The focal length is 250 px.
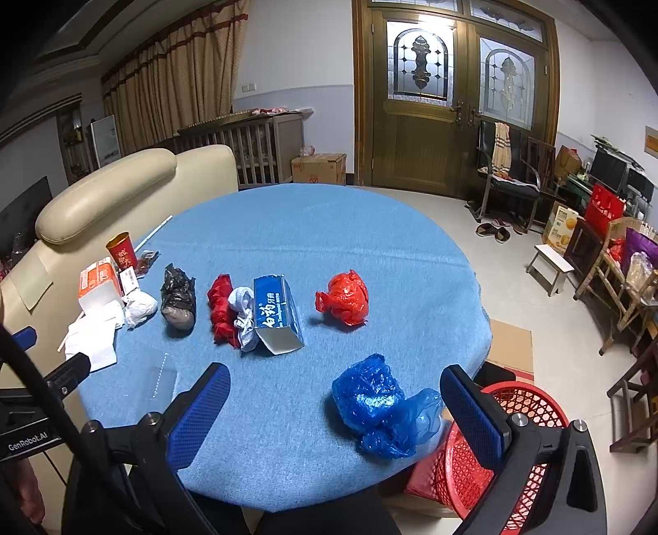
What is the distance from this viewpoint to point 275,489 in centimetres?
17.8

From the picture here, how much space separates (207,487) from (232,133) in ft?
7.872

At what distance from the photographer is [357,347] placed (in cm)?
30.8

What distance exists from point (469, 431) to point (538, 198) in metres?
2.440

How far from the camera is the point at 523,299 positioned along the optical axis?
1207 mm

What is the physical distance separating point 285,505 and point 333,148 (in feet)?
9.088

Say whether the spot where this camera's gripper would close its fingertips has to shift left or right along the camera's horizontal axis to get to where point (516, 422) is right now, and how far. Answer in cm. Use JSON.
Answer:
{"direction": "right", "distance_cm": 5.9}

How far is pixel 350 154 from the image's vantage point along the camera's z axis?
238.0 cm

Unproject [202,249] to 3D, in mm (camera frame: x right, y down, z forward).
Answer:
(-291, -91, 506)

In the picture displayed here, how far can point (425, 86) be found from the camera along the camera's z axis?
1.736m

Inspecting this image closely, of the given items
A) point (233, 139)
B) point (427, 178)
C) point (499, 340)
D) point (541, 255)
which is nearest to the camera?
point (499, 340)

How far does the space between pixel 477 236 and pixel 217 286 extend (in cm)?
198.1

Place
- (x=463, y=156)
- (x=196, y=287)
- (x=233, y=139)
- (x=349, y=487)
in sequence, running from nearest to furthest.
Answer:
(x=349, y=487), (x=196, y=287), (x=233, y=139), (x=463, y=156)

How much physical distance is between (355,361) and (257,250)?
0.313 m

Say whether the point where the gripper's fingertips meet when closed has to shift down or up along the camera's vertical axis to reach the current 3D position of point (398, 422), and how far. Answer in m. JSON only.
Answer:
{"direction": "down", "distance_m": 0.074}

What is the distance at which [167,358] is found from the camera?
11.46 inches

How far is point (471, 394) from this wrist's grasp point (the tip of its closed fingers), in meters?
0.072

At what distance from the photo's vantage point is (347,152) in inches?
92.99

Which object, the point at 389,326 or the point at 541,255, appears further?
the point at 541,255

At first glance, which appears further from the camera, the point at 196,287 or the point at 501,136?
the point at 501,136

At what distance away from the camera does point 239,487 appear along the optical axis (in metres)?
0.175

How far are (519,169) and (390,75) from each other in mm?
1576

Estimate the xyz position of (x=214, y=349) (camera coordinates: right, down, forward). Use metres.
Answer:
(-0.159, 0.079, 0.306)

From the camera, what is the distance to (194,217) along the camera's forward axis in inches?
25.61

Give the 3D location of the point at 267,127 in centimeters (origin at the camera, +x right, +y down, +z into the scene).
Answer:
(-54.2, -135.0, 173.9)

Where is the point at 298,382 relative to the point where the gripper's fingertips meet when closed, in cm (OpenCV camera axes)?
(-4.0, 6.7, 14.3)

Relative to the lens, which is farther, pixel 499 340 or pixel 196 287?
pixel 499 340
